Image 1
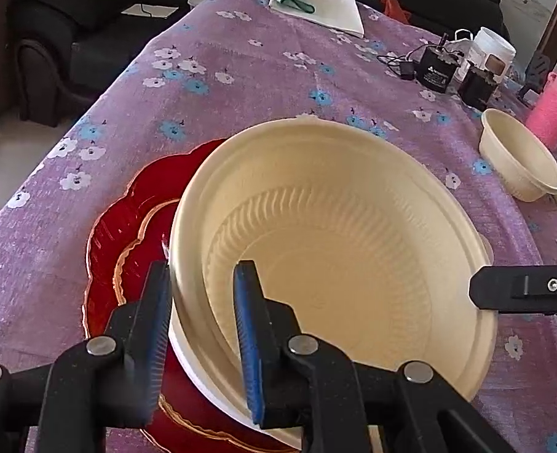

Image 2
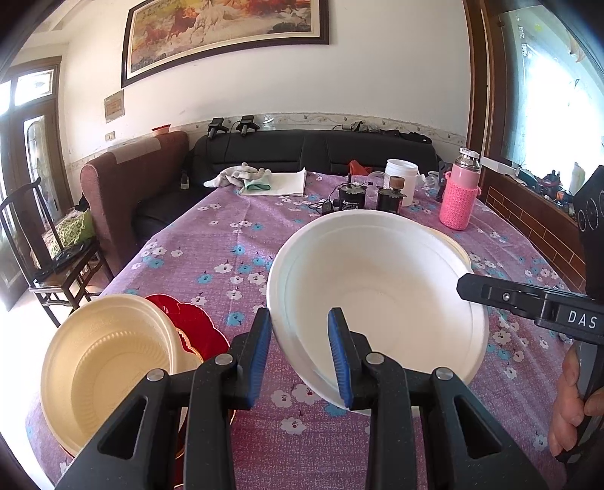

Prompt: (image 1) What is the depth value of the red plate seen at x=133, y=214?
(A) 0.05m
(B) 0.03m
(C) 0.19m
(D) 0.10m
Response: C

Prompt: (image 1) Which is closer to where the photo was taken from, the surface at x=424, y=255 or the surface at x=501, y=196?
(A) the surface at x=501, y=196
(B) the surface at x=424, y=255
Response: B

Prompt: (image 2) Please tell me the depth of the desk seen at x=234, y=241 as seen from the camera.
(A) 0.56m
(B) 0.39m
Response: B

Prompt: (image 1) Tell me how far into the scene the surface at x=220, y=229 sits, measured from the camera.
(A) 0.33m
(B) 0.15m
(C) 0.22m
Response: B

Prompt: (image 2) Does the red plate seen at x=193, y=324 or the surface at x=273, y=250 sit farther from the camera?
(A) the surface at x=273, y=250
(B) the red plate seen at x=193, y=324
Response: A

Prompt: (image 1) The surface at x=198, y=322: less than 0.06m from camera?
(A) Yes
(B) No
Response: B

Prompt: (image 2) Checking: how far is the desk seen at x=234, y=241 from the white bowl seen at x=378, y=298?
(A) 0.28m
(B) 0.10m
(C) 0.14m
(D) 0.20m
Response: A

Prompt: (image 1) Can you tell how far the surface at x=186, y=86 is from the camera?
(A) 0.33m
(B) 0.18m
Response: A

